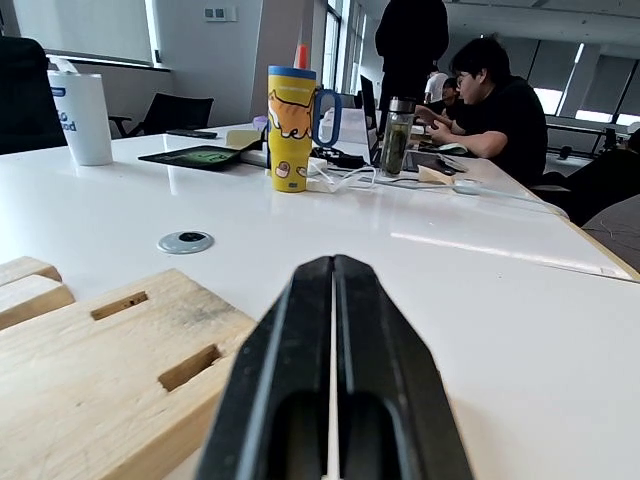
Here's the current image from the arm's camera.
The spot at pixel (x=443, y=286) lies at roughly 32 cm from the camera.
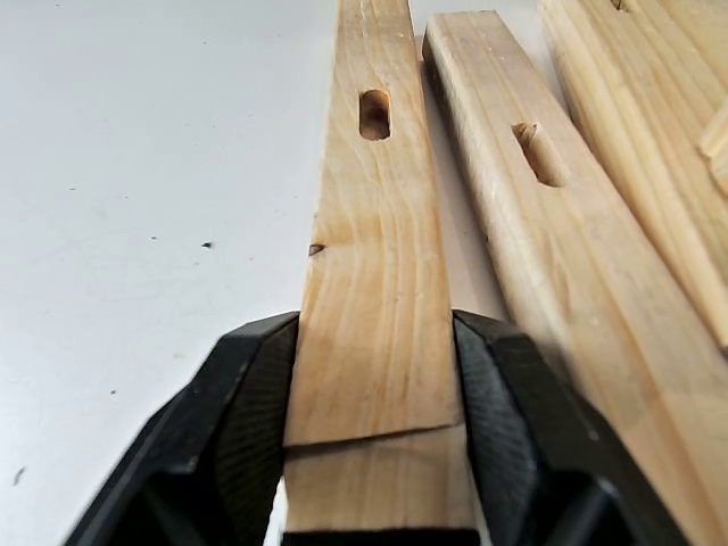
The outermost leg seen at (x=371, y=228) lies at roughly 10 cm from the camera.
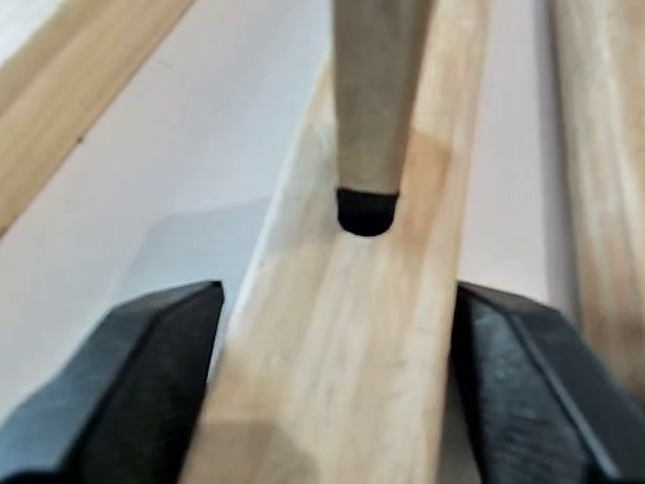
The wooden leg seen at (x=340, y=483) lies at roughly 6 cm from the camera.
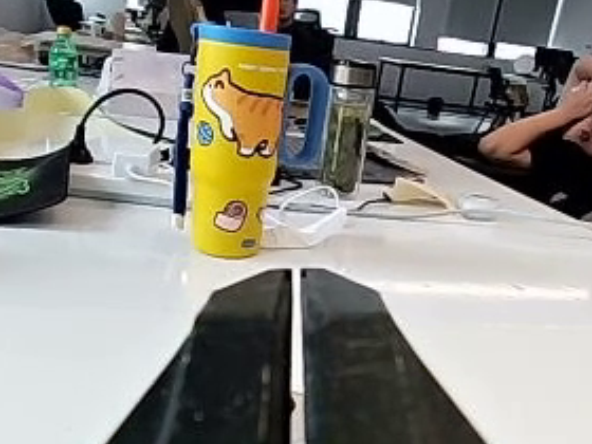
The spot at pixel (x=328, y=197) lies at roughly 88 cm from the camera.
